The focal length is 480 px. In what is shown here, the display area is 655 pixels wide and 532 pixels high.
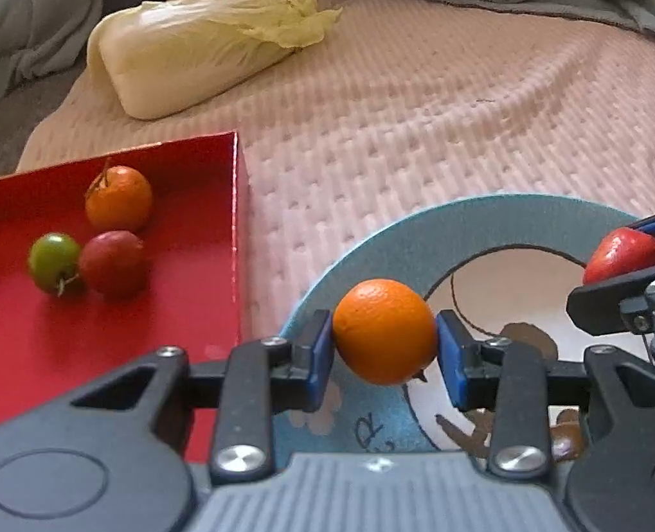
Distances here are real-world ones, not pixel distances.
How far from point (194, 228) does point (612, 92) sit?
30.3cm

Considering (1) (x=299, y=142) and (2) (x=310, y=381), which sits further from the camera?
(1) (x=299, y=142)

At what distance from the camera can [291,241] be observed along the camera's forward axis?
23.5cm

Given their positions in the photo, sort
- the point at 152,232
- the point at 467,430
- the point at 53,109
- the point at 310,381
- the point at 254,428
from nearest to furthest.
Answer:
the point at 254,428, the point at 310,381, the point at 467,430, the point at 152,232, the point at 53,109

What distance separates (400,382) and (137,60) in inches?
10.71

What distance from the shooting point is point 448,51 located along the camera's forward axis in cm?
34.5

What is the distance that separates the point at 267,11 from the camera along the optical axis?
0.323m

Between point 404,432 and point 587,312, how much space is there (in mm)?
78

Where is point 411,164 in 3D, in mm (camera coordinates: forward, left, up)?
(261, -47, 57)

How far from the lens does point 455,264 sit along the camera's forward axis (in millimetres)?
204

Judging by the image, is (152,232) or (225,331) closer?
(225,331)

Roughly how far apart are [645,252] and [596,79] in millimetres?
236

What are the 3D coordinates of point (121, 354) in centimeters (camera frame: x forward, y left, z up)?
(19.8, 9.3, -4.2)

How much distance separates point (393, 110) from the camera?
11.63 inches

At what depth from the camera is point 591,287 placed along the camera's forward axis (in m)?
0.140

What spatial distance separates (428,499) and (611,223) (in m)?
0.184

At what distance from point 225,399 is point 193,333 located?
12.8 centimetres

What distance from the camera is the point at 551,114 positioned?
282 millimetres

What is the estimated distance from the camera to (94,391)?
80 millimetres

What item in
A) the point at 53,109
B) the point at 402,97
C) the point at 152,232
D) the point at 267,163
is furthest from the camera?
the point at 53,109

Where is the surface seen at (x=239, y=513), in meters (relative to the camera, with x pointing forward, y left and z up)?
(0.052, 0.011, -0.031)

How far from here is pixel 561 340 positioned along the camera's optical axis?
18.2 cm

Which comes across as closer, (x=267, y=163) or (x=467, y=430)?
(x=467, y=430)
